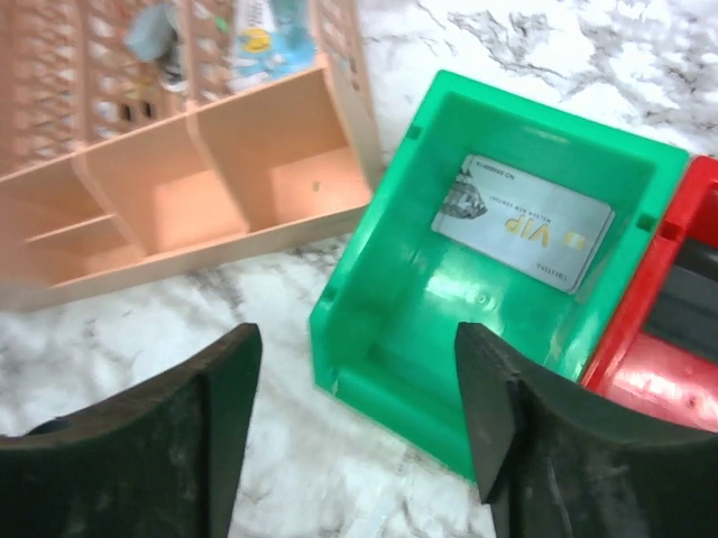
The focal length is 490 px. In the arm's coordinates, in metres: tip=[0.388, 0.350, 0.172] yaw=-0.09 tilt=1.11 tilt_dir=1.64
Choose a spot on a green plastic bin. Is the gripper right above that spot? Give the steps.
Green plastic bin: pixel (412, 285)
Where the gripper would land: (443, 353)
Gap right in the picture ≈ -0.018 m
Gap up in the picture ≈ 0.043 m
Picture right, in the arm's axes = (cos(yaw), sin(yaw)) = (cos(-0.09), sin(-0.09)) = (0.996, -0.090)
Picture up, in the arm's axes = (-sin(yaw), cos(yaw)) = (0.090, 0.996)
Move = gap right · picture right + gap up · picture up = -0.018 · (0.996, -0.090) + 0.043 · (0.090, 0.996) = (-0.014, 0.044) m
Goal = tip + move = (0.388, 0.350) + (-0.014, 0.044) = (0.374, 0.394) m
Distance to move = √((-0.014)² + 0.044²) = 0.046 m
Lined up (within 0.02 m)? 0.046 ≥ 0.02, so no
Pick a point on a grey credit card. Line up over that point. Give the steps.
Grey credit card: pixel (534, 224)
Where the gripper would land: (443, 353)
Gap right in the picture ≈ 0.058 m
Gap up in the picture ≈ 0.073 m
Picture right, in the arm's axes = (cos(yaw), sin(yaw)) = (cos(-0.09), sin(-0.09)) = (0.996, -0.090)
Picture up, in the arm's axes = (-sin(yaw), cos(yaw)) = (0.090, 0.996)
Move = gap right · picture right + gap up · picture up = 0.058 · (0.996, -0.090) + 0.073 · (0.090, 0.996) = (0.064, 0.067) m
Goal = tip + move = (0.388, 0.350) + (0.064, 0.067) = (0.452, 0.417) m
Distance to move = √(0.064² + 0.067²) = 0.093 m
Already lined up (within 0.02 m)? 0.093 ≥ 0.02, so no
